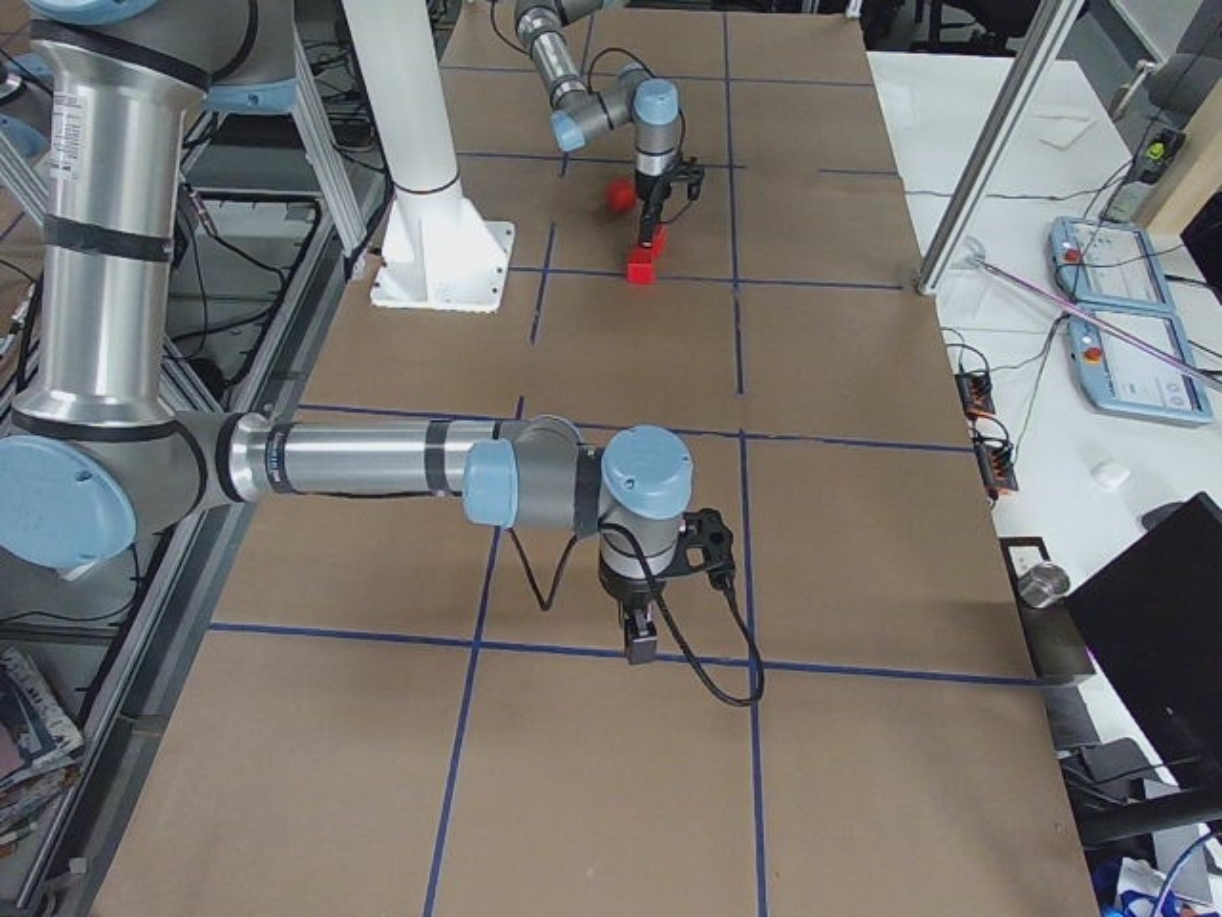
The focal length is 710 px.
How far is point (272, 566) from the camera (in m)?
1.09
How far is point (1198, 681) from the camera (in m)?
0.81
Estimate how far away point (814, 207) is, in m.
1.61
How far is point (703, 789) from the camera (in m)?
0.91
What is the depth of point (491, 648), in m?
1.02
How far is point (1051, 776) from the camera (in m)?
0.92
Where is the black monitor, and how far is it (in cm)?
(1148, 619), 86.1 cm
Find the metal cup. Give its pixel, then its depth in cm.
(1039, 587), 108.5 cm
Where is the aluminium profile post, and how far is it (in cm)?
(1047, 29), 101.9 cm
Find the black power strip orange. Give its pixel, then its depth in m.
(974, 388), 1.387 m
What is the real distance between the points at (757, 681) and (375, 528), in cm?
63.4
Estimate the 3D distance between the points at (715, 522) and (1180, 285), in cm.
155.4
